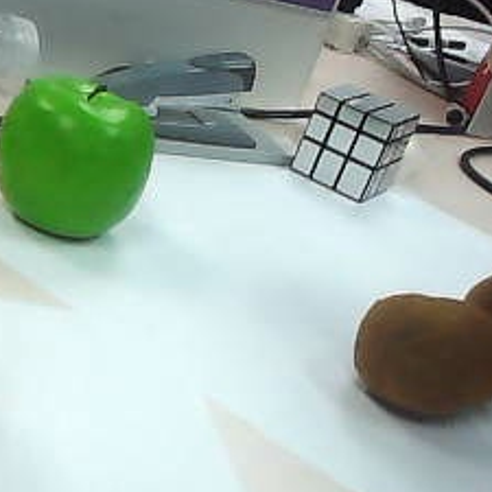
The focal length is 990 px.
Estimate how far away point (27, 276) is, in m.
0.474
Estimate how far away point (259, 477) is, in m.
0.390
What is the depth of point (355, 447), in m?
0.427
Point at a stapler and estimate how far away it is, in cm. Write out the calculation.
Pixel: (193, 92)
Edge pixels: (193, 57), (193, 154)
Size in pixels = 154 - 57 = 97 px
Actual size ~ 6.5 cm
Distance = focal length * actual size / size in pixels = 990 * 6.5 / 97 = 66.3 cm
